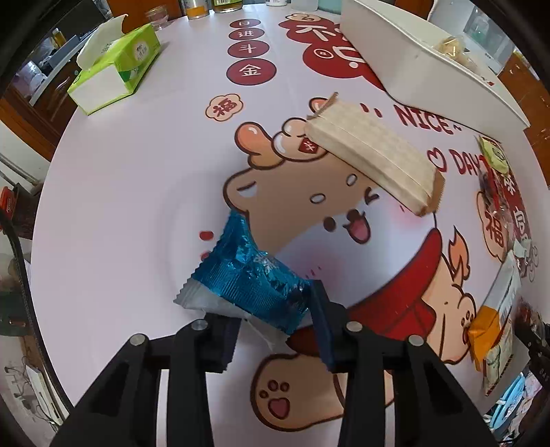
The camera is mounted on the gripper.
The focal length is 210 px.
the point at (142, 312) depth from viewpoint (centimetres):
12.2
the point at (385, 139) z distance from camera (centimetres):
14.2
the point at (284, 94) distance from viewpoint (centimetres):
17.0
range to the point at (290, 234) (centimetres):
13.6
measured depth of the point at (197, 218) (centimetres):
13.9
